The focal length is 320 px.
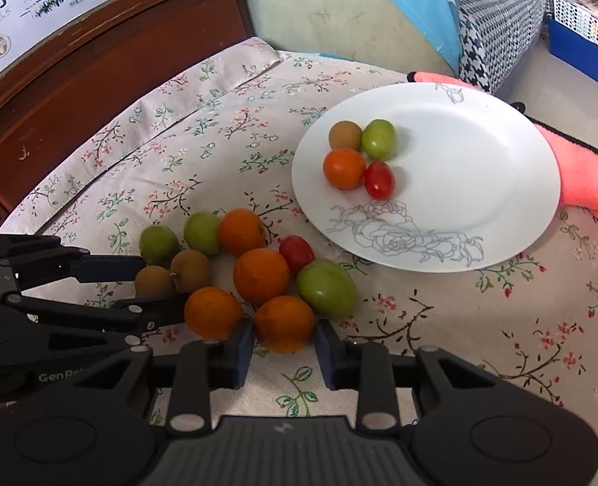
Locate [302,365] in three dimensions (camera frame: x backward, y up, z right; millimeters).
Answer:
(-165, -65, 3)

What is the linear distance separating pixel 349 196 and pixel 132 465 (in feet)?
0.687

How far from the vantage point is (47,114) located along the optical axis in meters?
0.275

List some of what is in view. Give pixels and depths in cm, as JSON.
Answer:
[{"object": "orange", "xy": [284, 324], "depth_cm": 15.4}]

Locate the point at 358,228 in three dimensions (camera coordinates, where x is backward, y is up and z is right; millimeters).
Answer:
(-202, 9, 37)

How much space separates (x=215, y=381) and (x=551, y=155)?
0.260 m

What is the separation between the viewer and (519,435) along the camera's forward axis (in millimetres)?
45

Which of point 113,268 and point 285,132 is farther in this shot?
point 285,132

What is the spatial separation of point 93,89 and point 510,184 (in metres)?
0.442

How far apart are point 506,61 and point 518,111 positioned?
0.584 metres

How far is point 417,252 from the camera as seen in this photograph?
0.180 m

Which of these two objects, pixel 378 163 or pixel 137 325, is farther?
pixel 378 163

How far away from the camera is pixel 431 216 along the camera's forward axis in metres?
0.203

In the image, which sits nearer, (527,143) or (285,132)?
(527,143)

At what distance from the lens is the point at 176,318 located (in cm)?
17.4

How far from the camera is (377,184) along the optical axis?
0.210m

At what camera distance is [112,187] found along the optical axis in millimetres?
311

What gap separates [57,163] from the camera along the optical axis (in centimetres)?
31.2
